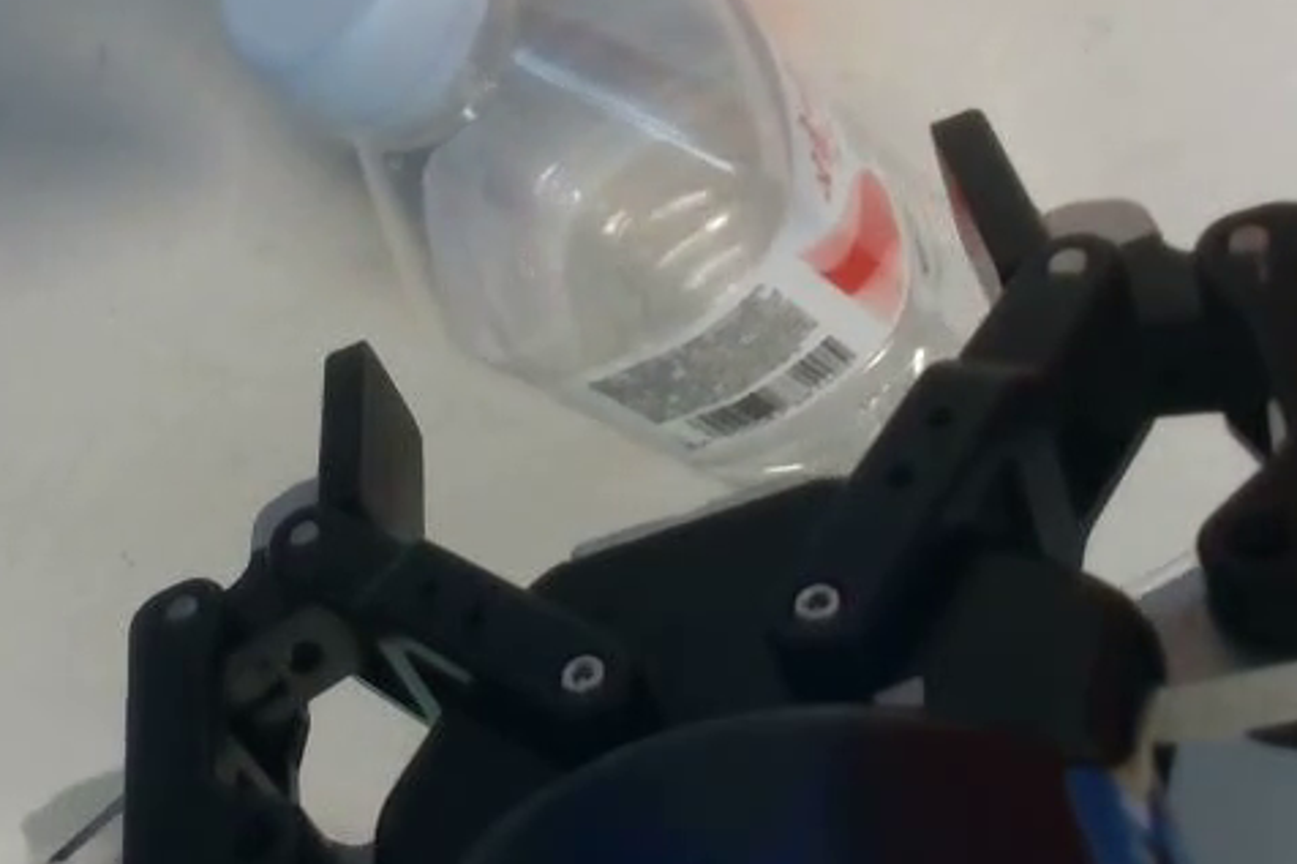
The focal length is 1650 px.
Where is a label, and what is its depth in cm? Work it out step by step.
Location: (816, 309)
Edges: (686, 448), (858, 150)
Size in the image = √((858 - 686)² + (448 - 150)²) = 344 px
Physical size ≈ 5.7 cm
Depth = focal length × physical size / size in the image = 1650 × 5.7 / 344 = 27.3 cm
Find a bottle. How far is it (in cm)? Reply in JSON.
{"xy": [636, 219], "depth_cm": 23.3}
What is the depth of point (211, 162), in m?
0.28
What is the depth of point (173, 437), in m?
0.36
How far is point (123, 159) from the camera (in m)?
0.28
